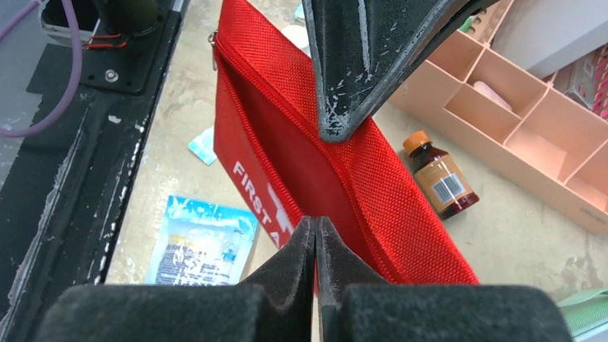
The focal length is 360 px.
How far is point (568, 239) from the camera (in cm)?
41.8
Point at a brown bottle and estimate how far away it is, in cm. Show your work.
Location: (439, 176)
Edge pixels: (412, 134), (461, 211)
Apparent size = √((461 − 412)² + (211 − 134)²) = 91 px
Actual size ≈ 9.8 cm
Distance from the camera = focal length × actual size ÷ apparent size = 360 × 9.8 ÷ 91 = 38.8 cm
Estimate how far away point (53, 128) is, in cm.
36.8
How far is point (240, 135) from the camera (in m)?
0.187
